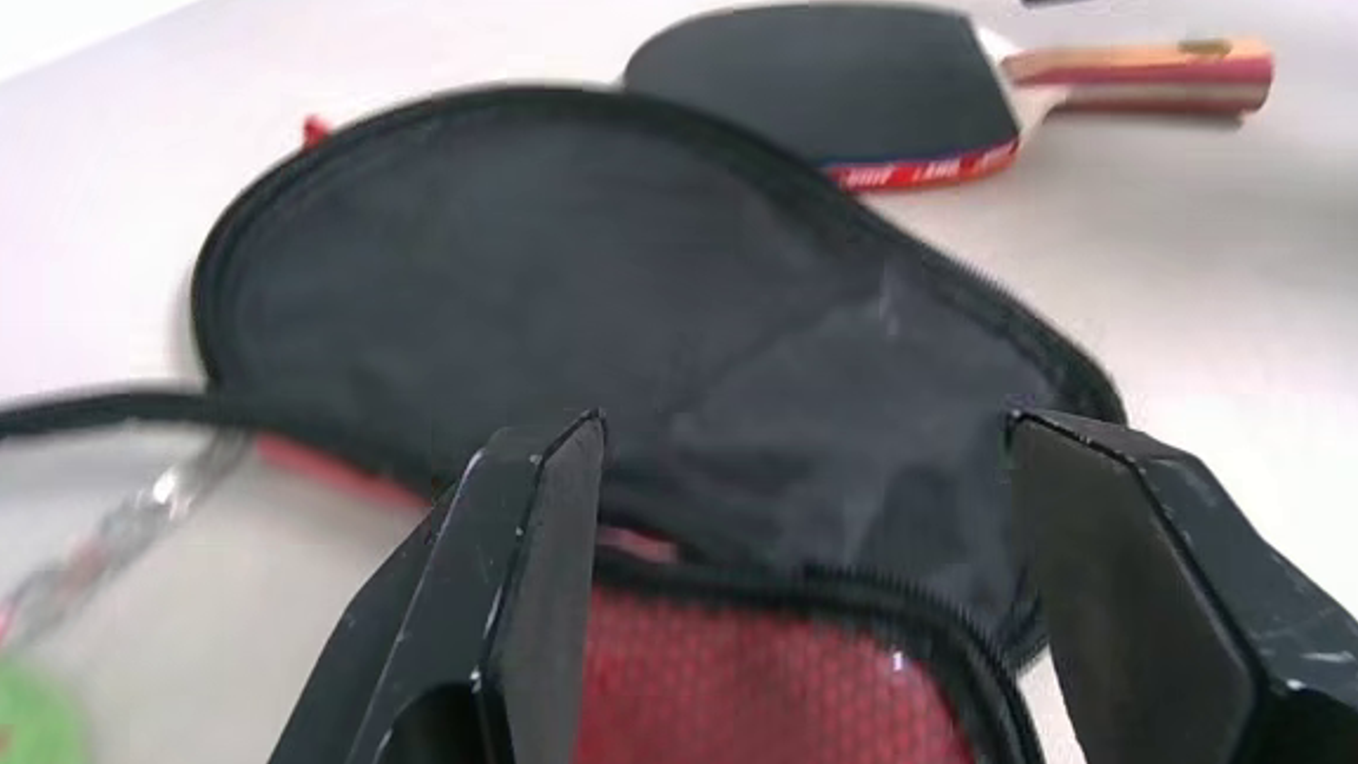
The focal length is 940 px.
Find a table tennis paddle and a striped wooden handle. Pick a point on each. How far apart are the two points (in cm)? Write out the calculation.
Table tennis paddle: at (892, 95), depth ≈ 36.4 cm
Striped wooden handle: at (1222, 74), depth ≈ 35.4 cm
Gap across the image ≈ 12.6 cm
Depth gap = 36.4 − 35.4 = 1.0 cm
Total distance = √(gap across the image² + depth gap²) = √(12.6² + 1.0²) = 12.6 cm
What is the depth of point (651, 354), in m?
0.247
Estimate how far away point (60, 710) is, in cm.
17.2
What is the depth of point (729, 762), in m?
0.160
